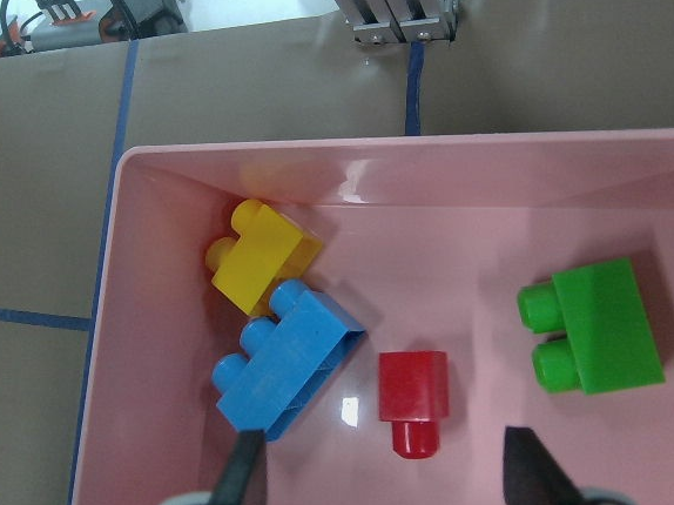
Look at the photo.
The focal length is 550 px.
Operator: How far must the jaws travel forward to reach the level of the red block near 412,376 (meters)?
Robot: 0.139 m.
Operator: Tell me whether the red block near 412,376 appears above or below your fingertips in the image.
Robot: Above.
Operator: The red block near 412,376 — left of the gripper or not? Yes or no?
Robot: No.
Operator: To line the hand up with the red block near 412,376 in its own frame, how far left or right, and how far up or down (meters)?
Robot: Right: 0.026 m and down: 0.024 m.
